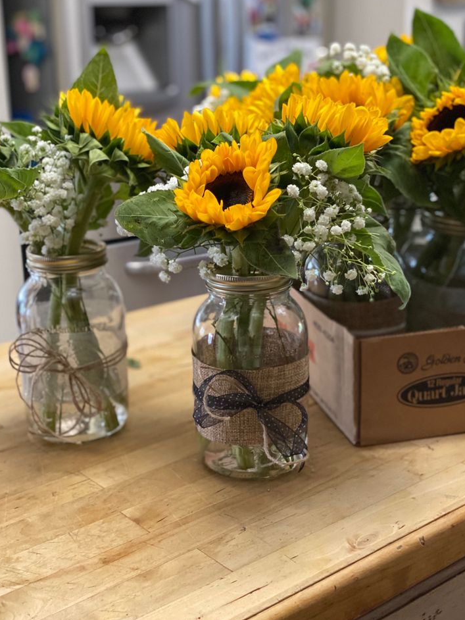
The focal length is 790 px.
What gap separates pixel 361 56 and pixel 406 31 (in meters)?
2.20

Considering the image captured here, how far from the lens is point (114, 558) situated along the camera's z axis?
0.72 metres

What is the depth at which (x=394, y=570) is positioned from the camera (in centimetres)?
72

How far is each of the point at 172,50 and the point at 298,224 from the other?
100 inches

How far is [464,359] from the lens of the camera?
92cm

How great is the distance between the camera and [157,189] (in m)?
0.75

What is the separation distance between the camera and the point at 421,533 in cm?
75

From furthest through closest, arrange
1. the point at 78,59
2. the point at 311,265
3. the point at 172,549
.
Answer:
the point at 78,59 → the point at 311,265 → the point at 172,549

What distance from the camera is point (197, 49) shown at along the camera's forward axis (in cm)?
318

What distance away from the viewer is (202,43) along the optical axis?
10.3ft

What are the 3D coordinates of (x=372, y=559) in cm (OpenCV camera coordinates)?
(13, 22, 71)

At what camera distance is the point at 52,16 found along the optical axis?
9.09 feet

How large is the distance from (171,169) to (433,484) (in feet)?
1.39

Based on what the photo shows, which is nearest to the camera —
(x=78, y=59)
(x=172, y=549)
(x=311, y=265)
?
(x=172, y=549)

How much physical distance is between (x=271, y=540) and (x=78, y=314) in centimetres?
35

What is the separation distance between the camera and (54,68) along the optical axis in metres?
2.80

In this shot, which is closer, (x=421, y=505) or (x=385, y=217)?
(x=421, y=505)

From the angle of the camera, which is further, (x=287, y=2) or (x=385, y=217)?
(x=287, y=2)

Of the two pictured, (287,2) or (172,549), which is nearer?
(172,549)

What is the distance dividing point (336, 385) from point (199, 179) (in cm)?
35

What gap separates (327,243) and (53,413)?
1.26 ft

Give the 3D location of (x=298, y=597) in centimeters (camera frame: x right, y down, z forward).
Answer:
(6, 24, 66)

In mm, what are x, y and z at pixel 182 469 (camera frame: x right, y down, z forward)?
(-55, 176, 873)
